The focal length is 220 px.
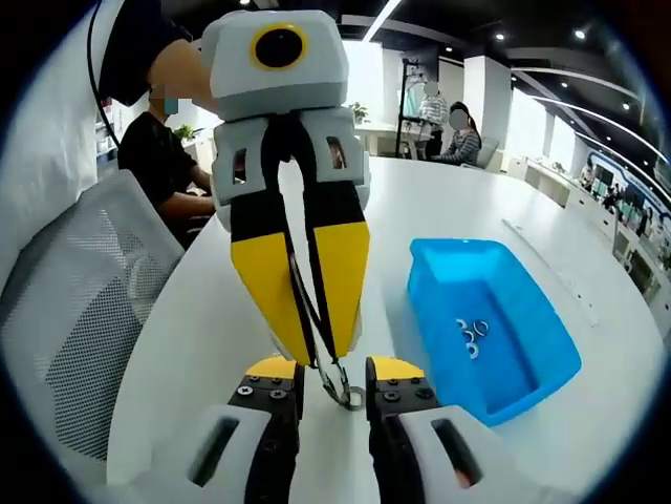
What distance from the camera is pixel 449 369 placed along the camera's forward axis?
4.71 inches

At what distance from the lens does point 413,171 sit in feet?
1.912

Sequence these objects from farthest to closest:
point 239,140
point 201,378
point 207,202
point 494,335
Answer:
point 207,202 → point 494,335 → point 201,378 → point 239,140

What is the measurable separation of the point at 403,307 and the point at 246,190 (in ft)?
0.557

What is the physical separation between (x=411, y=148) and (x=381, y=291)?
224.1 centimetres

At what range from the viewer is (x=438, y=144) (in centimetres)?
204.5

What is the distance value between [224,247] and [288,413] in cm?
26.0

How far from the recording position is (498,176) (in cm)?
69.4

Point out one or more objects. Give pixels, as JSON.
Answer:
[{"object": "small metal ring washer", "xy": [355, 397]}, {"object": "thin metal tweezers", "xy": [328, 384]}]

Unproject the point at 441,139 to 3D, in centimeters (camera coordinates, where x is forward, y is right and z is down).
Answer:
(217.2, 125.6, -140.8)

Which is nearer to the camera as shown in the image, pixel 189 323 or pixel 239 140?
pixel 239 140

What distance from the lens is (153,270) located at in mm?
217

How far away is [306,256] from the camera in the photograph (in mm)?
259

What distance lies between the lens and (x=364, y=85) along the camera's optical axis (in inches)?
125.04

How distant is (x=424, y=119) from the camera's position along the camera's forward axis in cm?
150.5

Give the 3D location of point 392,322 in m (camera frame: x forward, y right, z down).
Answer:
(0.185, 0.049, 0.058)

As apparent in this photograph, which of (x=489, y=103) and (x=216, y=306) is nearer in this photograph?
(x=216, y=306)

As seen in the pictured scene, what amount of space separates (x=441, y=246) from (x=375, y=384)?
156mm
